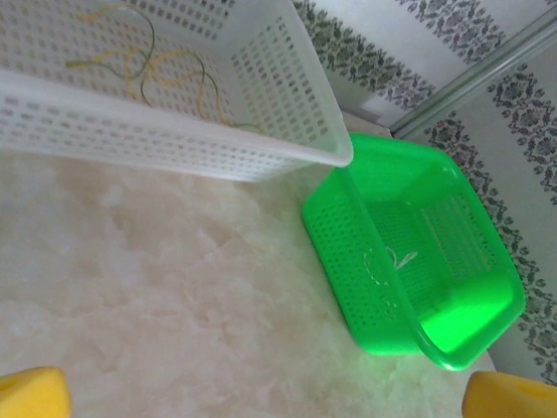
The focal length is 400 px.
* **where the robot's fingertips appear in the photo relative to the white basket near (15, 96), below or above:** below
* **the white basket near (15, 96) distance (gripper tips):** 0.192 m
